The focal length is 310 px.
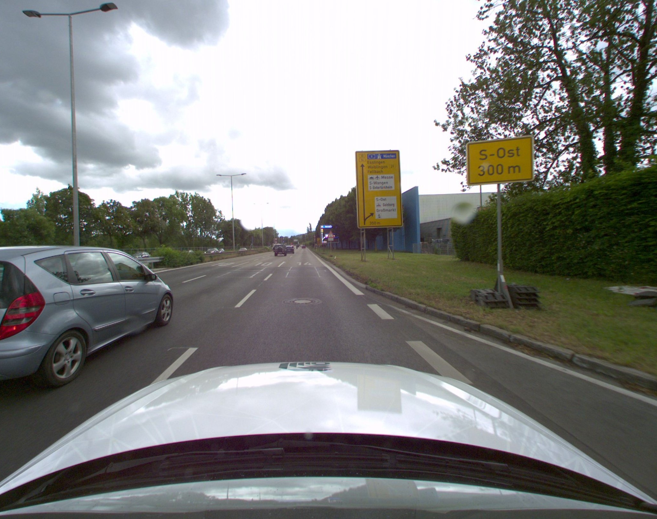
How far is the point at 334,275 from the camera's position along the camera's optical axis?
51.7ft

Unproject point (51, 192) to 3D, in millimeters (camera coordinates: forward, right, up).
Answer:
(40242, -39282, 9391)

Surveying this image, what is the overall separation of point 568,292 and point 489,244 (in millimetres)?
7371

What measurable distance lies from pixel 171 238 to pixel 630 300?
250ft

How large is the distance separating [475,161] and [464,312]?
312 cm

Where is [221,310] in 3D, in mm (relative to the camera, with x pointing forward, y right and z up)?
(7193, -2535, -1190)

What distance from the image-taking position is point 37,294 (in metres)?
2.93

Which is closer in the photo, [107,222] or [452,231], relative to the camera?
[452,231]

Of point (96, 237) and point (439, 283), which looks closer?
point (439, 283)

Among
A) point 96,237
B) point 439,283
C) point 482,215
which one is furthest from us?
point 96,237

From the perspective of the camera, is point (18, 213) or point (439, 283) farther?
point (18, 213)

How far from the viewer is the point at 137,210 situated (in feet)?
188

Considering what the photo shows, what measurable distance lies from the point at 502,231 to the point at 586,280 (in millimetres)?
4446

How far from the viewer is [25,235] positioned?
26.1 meters

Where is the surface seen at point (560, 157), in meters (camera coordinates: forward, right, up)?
(19.17, 13.41, 5.91)

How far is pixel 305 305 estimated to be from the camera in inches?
309

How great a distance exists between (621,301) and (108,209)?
61492 millimetres

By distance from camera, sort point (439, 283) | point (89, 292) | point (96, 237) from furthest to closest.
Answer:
point (96, 237) > point (439, 283) > point (89, 292)

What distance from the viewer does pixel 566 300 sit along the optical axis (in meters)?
6.96

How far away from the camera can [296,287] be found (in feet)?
35.9

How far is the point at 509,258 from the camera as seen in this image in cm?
1360

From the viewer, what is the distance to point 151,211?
59.3 m

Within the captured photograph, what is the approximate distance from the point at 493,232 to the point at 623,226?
19.1ft
